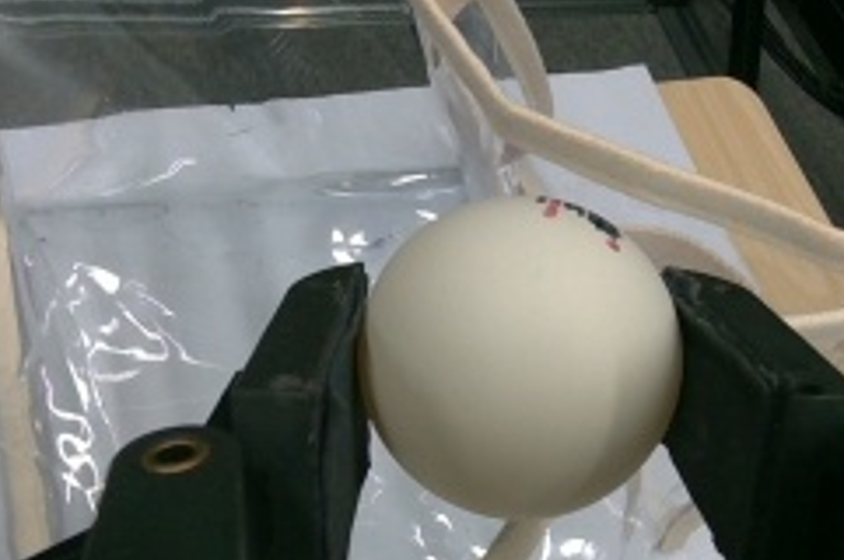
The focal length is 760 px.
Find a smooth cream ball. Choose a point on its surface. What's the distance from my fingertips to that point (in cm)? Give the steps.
Where the fingertips would meet: at (510, 327), depth ≈ 11.2 cm
Smooth cream ball: at (520, 365), depth ≈ 7.9 cm
Forward = object depth − fingertip depth = 7.9 − 11.2 = -3.3 cm
Right of the fingertips ≈ -0.2 cm
Down from the fingertips ≈ 0.2 cm
Distance = √(forward² + right² + down²) = √((-3.3)² + (-0.2)² + 0.2²) = 3.3 cm
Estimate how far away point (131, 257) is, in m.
0.33
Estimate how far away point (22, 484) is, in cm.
27.0
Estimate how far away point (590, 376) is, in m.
0.08
